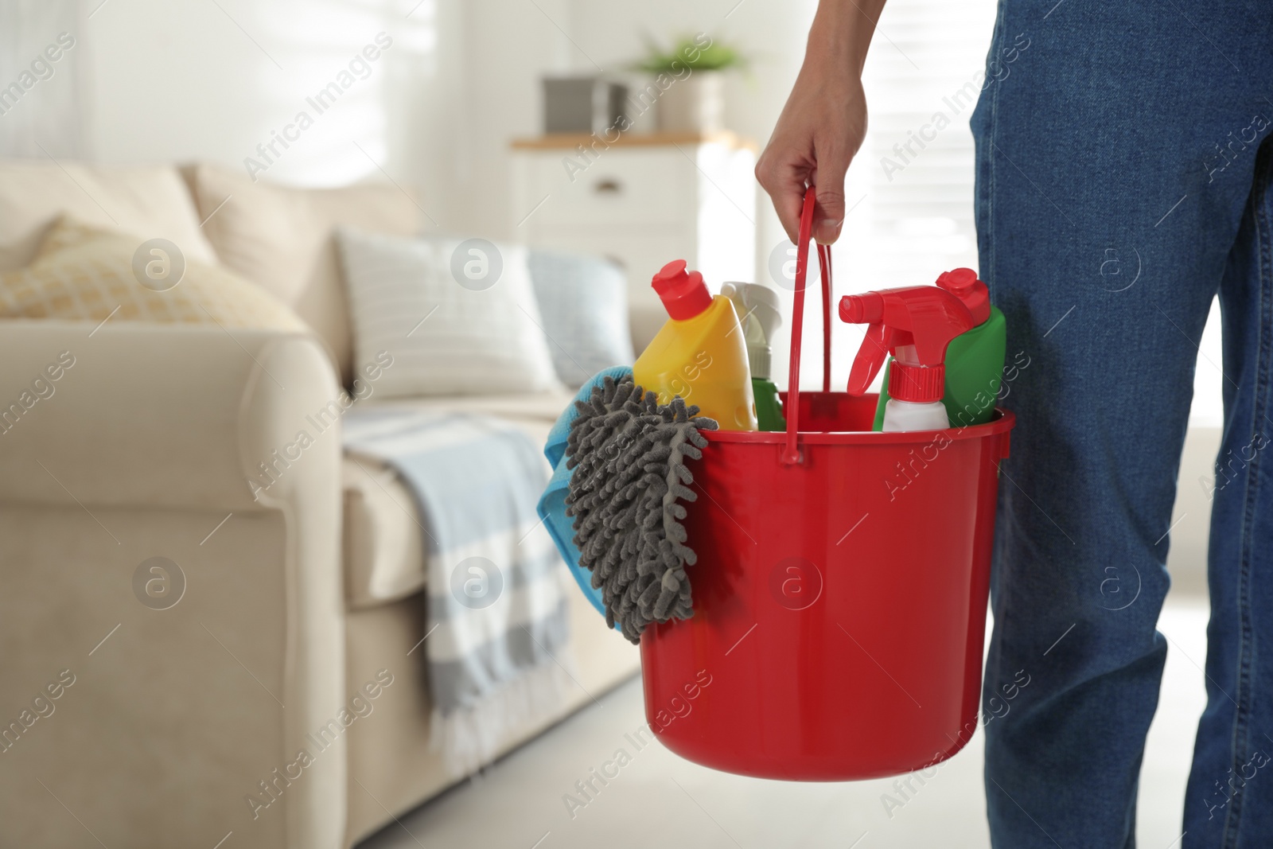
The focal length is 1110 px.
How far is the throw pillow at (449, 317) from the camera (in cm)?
189.0
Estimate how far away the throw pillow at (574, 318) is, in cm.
204.9
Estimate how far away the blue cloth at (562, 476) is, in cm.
74.8
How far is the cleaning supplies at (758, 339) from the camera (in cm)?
81.1
